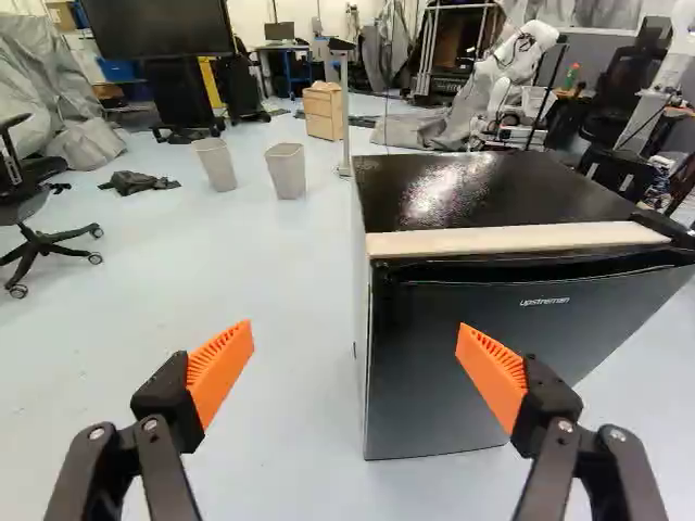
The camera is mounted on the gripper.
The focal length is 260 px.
Depth reading at point <406, 46>? Reply in plain English.
Maybe 5492 millimeters.
From the camera, how far is the short pale label at <544, 302>? Reply in plain English.
354 millimeters, roughly.
quick q: point <174, 84> under 2000 millimeters from the cam? Answer yes or no.
No
how far apart the pale strip at <520, 240> and point <245, 371>
Reply in plain English.
They're about 1036 millimeters apart.
Which lies at the greater depth: the door at <445, 375> or the pale strip at <520, 240>? Reply in plain English.
The door sits farther back.
Who's closer to the camera, point <583, 241> or point <323, 183>? Reply in plain English.
Point <583, 241> is nearer.
Which is further into the scene, point <150, 326> or point <245, 371>? Reply in plain English.
Point <150, 326> is the farther one.
depth from camera for point <274, 292>
Reply in plain English.
Depth: 1344 millimeters.
